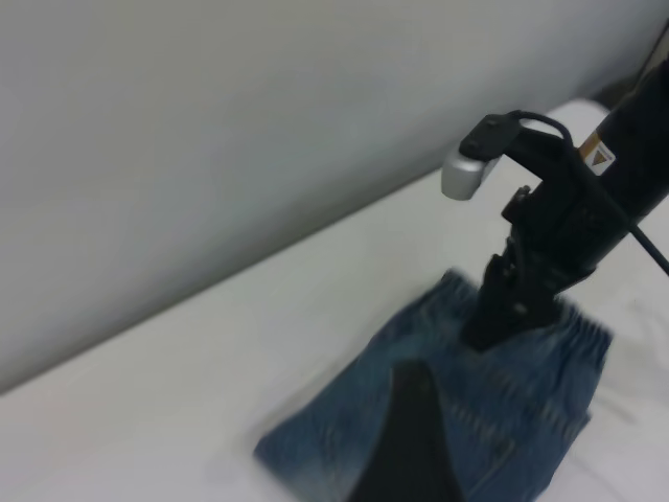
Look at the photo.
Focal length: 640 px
Prompt: What depth would a depth sensor at the camera report for the point at (388, 63)? Round it.
Response: About 61 cm

Prompt: Is the point at (630, 419) out past 40 cm from the camera?
Response: Yes

Prompt: Give the depth of the point at (87, 55) relative to the camera. Round it.
Response: About 41 cm

Prompt: Does the gap between the lens and the point at (321, 21) exceed 30 cm?
Response: Yes

Prompt: Where along the depth axis is the point at (19, 377), counting from the camera? Round it.
Response: About 60 cm

Prompt: Estimate the camera's range to the point at (600, 358). Round it.
Response: About 57 cm

